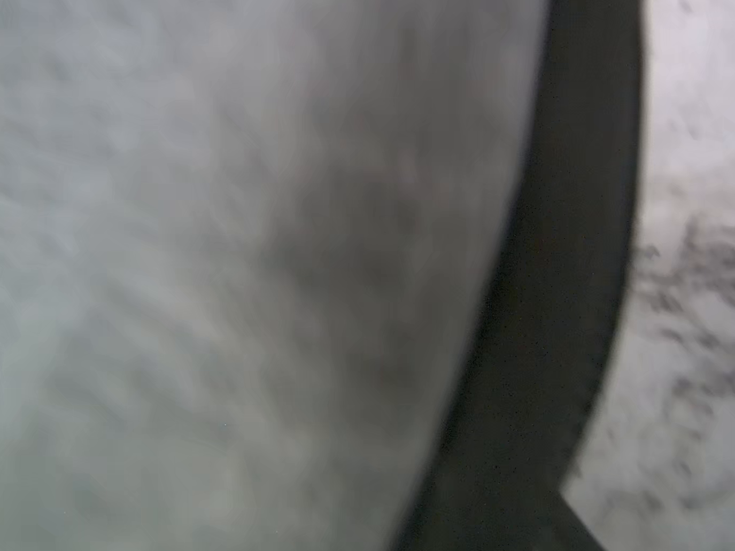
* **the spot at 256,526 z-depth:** 0.07m
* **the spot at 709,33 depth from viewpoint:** 0.07m
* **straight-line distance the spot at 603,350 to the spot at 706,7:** 0.08m
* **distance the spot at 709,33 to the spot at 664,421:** 0.09m
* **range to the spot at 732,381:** 0.08m
